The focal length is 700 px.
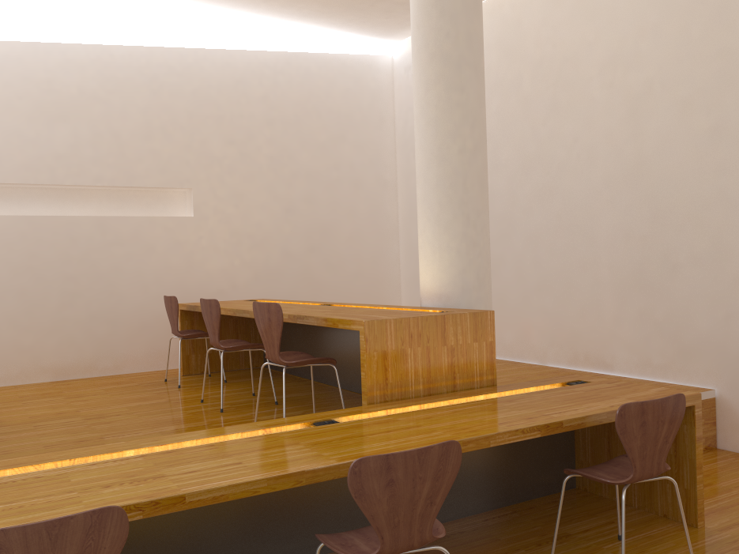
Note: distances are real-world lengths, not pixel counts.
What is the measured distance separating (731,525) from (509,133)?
12.3 feet

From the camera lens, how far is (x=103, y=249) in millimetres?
6071

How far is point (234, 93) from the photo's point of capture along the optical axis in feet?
21.9

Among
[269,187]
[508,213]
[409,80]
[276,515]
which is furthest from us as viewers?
[409,80]

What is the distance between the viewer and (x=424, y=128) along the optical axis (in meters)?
4.07

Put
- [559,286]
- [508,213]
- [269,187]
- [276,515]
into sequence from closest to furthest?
[276,515] → [559,286] → [508,213] → [269,187]

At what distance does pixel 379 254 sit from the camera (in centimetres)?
746

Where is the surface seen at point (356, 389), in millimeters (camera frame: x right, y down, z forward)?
(-86, 764, 4762)

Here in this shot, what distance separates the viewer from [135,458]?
2.36 metres

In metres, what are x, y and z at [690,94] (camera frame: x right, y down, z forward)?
(2.07, -1.17, 4.51)

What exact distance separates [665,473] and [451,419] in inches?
47.5

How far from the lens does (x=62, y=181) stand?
19.4ft

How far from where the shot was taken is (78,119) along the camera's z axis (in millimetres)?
5984

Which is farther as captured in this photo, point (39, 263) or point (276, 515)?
point (39, 263)

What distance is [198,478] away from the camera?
6.91ft

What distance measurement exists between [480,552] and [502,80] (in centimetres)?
429

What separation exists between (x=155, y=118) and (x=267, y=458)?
4.75 meters

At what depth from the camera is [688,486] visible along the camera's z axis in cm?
315

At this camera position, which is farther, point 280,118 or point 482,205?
point 280,118

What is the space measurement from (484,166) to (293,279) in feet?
10.7

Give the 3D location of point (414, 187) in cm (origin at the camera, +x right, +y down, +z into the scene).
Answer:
(47, -93, 729)

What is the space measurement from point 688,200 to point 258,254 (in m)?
3.87
